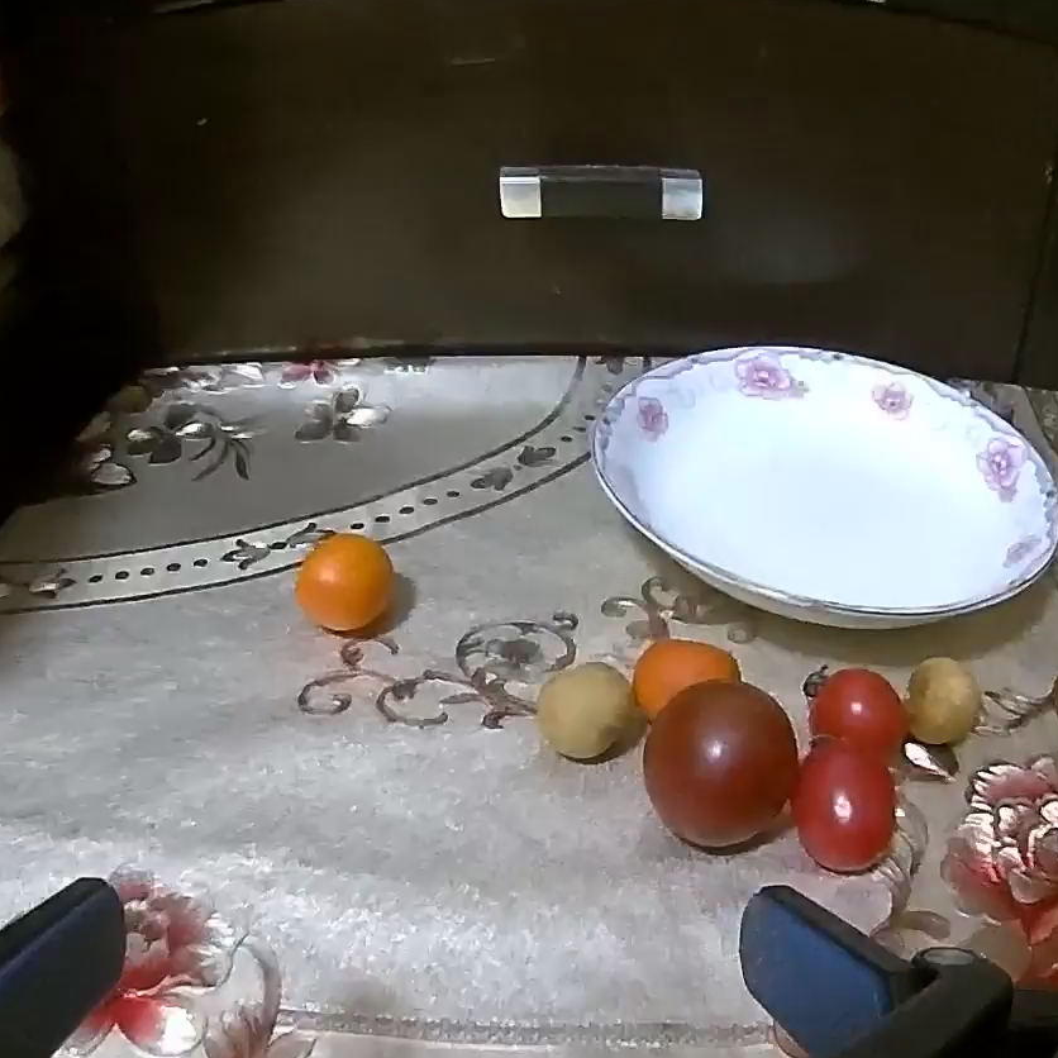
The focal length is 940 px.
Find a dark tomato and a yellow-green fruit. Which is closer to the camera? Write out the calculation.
Dark tomato: pixel (723, 744), depth ≈ 22.6 cm
Yellow-green fruit: pixel (589, 704), depth ≈ 25.9 cm
Depths: 22.6 < 25.9
Closer: dark tomato
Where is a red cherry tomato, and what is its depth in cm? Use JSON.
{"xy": [842, 801], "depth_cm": 22.4}
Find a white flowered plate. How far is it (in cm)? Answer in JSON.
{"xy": [828, 487], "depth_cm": 34.8}
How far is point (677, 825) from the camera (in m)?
0.234
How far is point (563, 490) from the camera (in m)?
0.371
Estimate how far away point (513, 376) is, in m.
0.432
